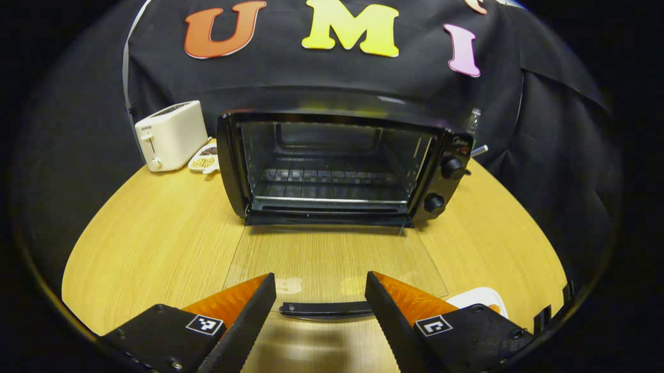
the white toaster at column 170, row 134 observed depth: 13.2 inches
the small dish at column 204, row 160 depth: 16.1 inches
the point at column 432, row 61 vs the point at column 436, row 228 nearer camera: the point at column 436, row 228
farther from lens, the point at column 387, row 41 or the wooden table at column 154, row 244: the point at column 387, row 41
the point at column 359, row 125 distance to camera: 8.4 inches
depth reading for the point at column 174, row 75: 17.6 inches
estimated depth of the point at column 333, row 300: 7.7 inches
